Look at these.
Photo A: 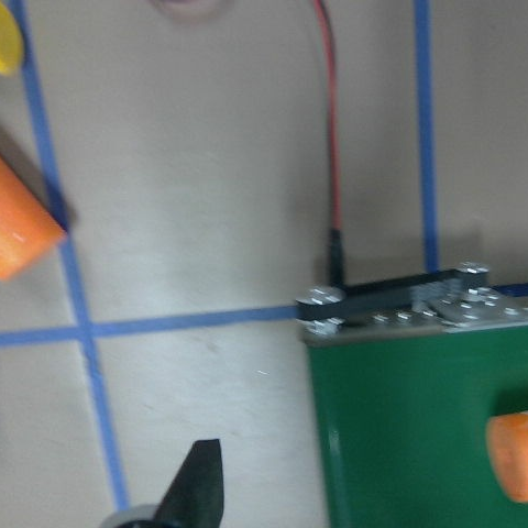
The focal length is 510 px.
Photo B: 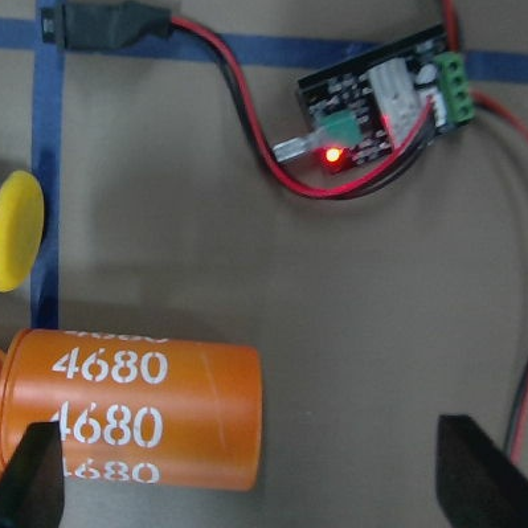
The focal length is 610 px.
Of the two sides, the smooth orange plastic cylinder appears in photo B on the left.
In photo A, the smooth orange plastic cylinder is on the left.
